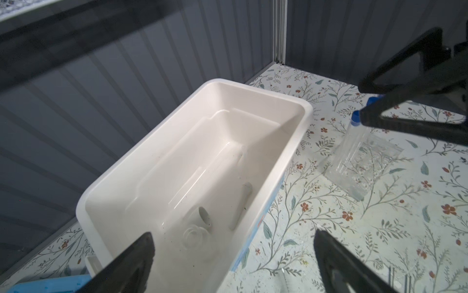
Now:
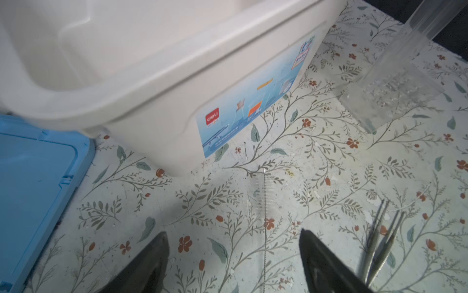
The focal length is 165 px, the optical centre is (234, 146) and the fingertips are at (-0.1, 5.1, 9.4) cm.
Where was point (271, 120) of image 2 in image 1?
[276, 213]
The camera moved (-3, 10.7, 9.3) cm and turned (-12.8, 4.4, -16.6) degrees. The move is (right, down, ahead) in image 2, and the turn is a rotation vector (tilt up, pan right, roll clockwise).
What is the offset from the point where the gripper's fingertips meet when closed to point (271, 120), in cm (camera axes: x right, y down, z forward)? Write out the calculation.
Same point in image 1: (276, 213)
Lens distortion: small, but non-square pixels can throw off triangulation
Depth ~ 27.5 cm
Right of the camera ~ 6.2 cm
Down from the camera ~ -4.0 cm
Offset = (right, down, depth) - fingertips = (6.2, -4.0, 27.5) - (-0.1, 5.1, 9.4) = (6.3, -9.1, 18.1) cm
Between the fingers? no
